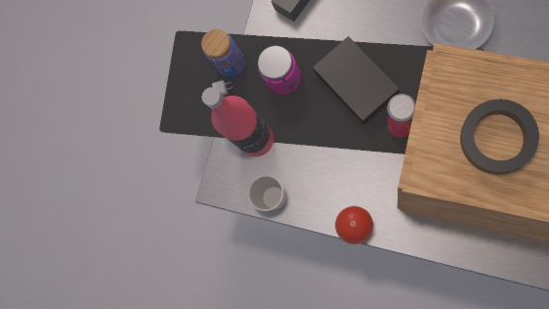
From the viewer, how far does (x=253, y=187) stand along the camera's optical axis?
43.91 inches

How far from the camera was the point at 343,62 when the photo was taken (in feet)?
3.80

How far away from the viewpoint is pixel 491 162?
2.583 feet

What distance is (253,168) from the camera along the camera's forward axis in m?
1.19

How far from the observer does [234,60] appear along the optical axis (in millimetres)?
1178

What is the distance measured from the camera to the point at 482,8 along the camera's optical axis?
1.14m

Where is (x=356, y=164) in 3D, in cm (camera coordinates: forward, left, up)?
(114.5, -17.0, -2.1)

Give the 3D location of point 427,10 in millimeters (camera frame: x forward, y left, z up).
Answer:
(1158, -322, 304)

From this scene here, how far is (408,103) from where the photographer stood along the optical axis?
3.320 ft

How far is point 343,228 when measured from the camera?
1.06m

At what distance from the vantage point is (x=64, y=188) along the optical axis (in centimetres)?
205.7
